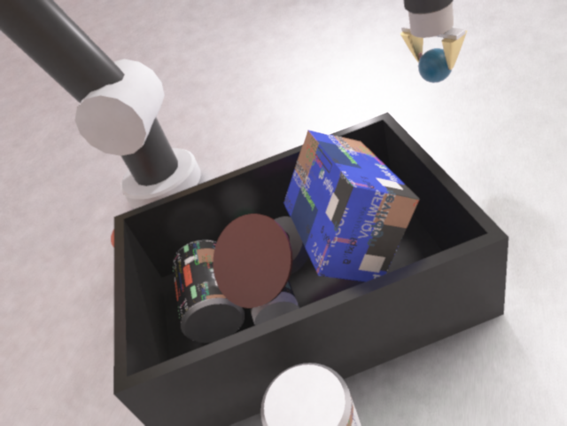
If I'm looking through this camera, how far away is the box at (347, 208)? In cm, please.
43.7cm.

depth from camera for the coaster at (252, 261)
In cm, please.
53.9cm.

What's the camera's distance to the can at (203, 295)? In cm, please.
54.9cm.

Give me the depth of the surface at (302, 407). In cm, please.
38.9cm.

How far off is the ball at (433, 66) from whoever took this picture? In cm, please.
66.6cm.

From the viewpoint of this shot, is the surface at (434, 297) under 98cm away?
Yes.

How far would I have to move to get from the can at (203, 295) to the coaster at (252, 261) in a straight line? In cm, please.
6.9cm.

